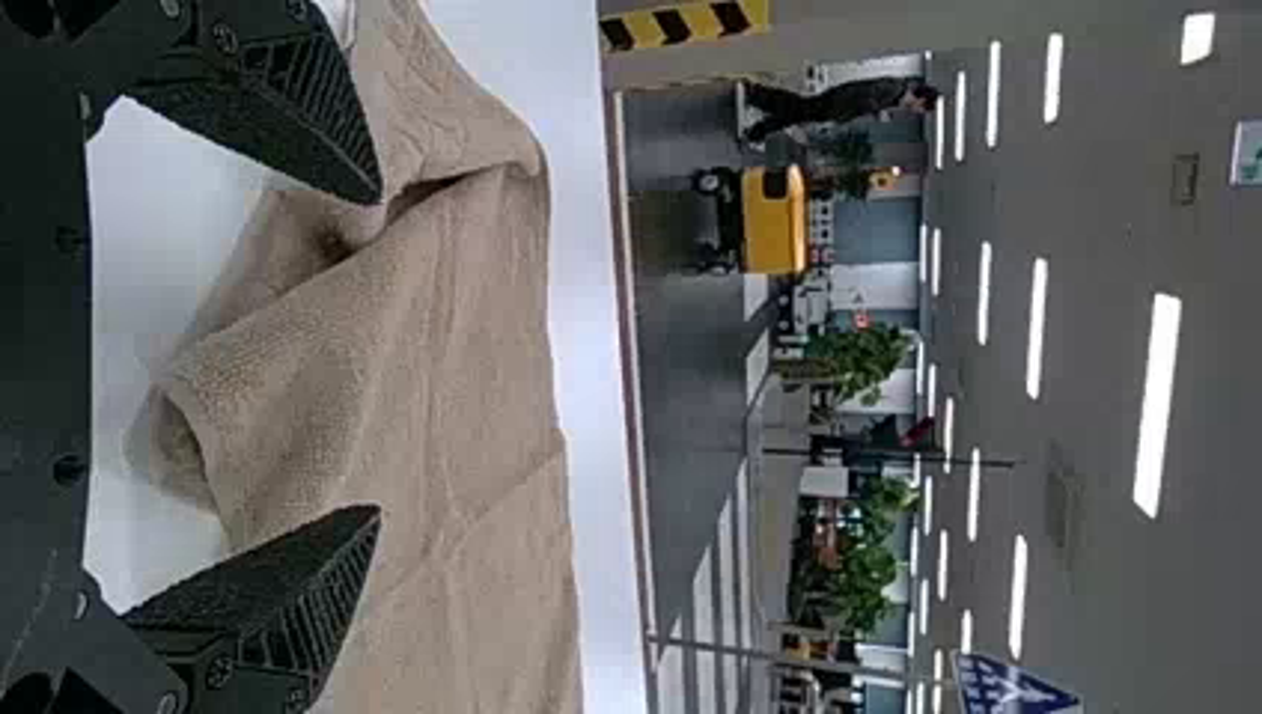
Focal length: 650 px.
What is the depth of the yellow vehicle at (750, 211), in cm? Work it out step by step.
Real size ≈ 72.4 cm
Opposite edges: (750, 168), (750, 272)
Size in the image = 272 - 168 = 104 px
Distance = focal length · real size / size in the image = 650 · 72.4 / 104 = 452.5 cm
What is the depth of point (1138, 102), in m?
3.906
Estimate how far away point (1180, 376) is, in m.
3.360
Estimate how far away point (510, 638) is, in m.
0.470
